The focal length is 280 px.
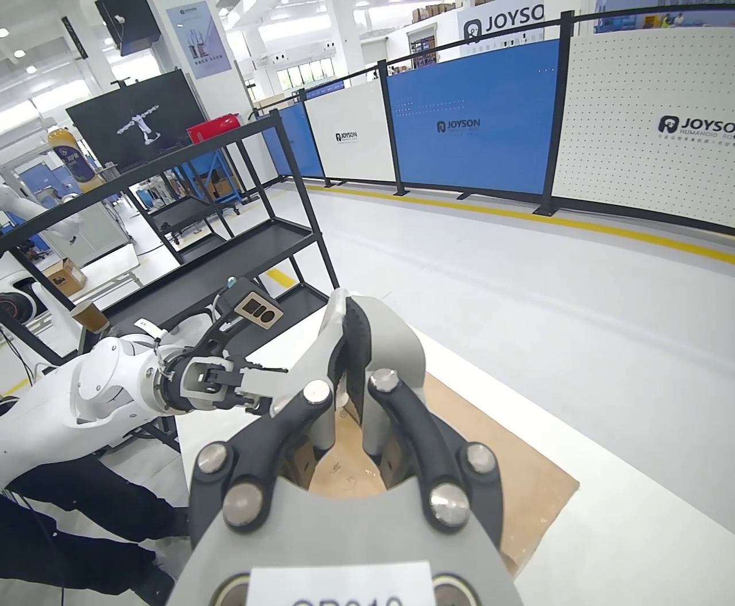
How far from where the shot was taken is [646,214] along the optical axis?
5.265 ft

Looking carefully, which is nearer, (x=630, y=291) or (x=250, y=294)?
(x=250, y=294)

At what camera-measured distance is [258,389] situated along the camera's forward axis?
0.803 ft

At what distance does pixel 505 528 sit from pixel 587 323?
4.374ft

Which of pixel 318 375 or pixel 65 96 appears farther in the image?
pixel 65 96

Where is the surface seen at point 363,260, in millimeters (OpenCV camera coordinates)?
(24, -273, 2002)

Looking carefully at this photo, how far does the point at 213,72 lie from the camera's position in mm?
3111

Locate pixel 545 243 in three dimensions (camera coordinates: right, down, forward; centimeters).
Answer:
(118.7, -35.8, 172.7)

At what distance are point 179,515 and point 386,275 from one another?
1.464m

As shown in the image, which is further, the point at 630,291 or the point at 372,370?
the point at 630,291

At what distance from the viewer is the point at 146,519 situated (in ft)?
2.502

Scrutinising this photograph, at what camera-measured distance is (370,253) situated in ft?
6.743

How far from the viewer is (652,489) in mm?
341

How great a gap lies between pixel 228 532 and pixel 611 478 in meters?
0.536

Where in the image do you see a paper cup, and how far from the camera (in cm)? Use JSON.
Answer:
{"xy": [88, 318], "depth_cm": 75.7}

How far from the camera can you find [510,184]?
210.3 centimetres

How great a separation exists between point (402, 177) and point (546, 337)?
2139 mm

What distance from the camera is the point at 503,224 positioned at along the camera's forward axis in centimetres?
200.5
